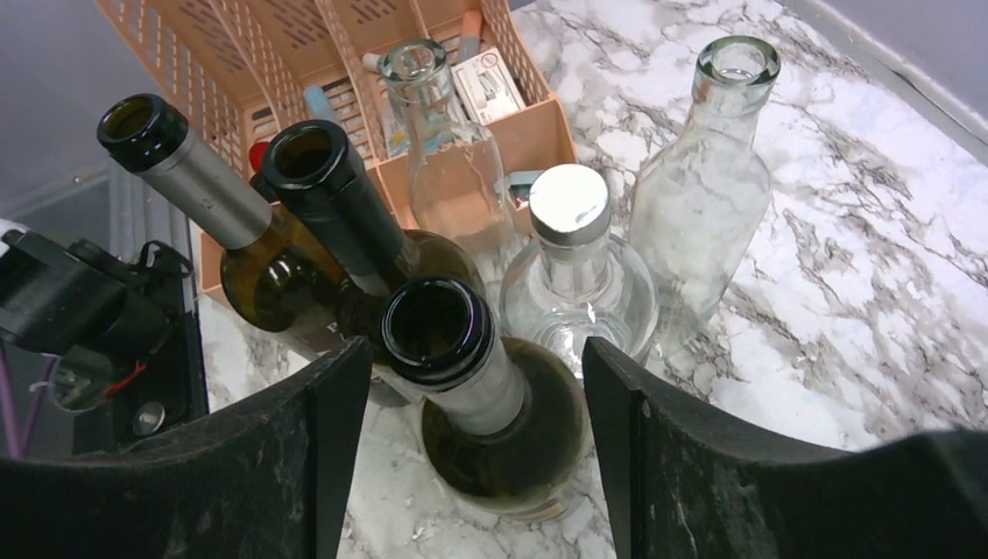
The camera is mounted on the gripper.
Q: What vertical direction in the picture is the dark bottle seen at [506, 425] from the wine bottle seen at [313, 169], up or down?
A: down
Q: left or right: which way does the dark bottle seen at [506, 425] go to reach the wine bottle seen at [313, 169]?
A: left
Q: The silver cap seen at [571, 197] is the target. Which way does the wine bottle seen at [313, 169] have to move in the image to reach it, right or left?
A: right
